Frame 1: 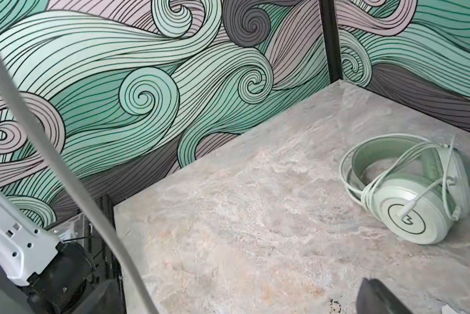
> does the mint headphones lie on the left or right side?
Right.
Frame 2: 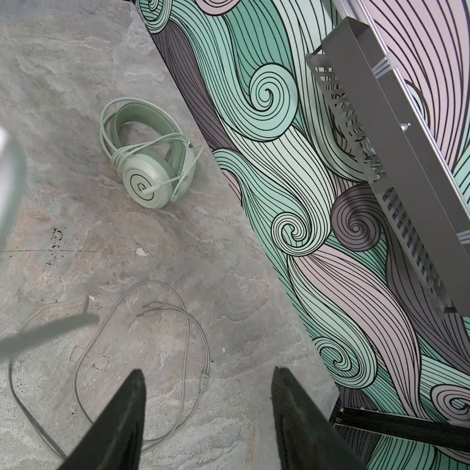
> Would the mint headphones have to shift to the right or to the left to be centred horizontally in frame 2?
Right.
